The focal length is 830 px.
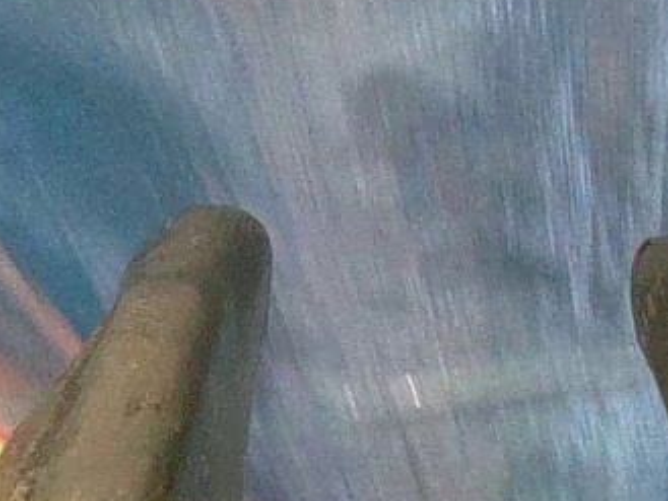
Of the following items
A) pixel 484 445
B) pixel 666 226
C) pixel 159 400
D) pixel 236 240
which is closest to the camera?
pixel 159 400

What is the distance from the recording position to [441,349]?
295 mm

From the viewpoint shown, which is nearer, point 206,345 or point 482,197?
point 206,345

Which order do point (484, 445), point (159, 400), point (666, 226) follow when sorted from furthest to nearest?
1. point (484, 445)
2. point (666, 226)
3. point (159, 400)

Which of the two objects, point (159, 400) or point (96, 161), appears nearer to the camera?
point (159, 400)

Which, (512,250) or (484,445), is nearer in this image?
(512,250)

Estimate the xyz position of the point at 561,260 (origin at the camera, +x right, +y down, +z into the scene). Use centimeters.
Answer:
(7.3, 0.3, 26.4)

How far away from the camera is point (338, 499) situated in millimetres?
368

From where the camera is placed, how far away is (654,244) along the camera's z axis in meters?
0.099

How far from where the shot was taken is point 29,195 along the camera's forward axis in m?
0.248

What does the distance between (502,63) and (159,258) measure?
15.1 centimetres

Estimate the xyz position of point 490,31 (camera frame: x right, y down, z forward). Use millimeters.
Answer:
(40, -56, 205)

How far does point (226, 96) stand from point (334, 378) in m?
0.128

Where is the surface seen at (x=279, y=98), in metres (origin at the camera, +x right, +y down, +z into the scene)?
(-0.015, -0.041, 0.219)

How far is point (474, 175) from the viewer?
0.240 metres

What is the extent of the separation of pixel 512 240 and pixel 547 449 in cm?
11.5

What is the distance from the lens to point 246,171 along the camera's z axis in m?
0.239

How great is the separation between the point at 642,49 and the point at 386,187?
0.081m

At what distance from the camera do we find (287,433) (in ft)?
1.087

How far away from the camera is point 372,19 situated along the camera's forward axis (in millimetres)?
200

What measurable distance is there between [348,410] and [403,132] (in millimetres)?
131

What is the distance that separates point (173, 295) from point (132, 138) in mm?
163

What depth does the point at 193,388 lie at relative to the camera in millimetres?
66
